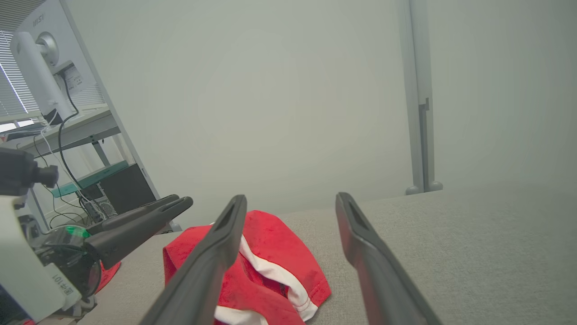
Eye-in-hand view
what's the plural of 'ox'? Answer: Oxen
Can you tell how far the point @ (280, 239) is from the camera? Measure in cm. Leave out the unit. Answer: 30.8
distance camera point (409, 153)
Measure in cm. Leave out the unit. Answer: 66.6
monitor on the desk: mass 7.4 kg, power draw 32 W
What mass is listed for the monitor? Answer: The monitor's mass is listed as 7.4 kg.
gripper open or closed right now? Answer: Open
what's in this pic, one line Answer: A wrist-camera view of a crumpled red and white cloth on a grey surface, with gripper fingers in front and a desk with a monitor off to the left.
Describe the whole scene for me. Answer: A crumpled red cloth with white bands lies on a grey surface, with two dark gripper fingers in the foreground. A second dark gripper or tool with a white body comes in from the left, in front of a desk with a monitor and cables. A plain pale wall or partition fills the background.
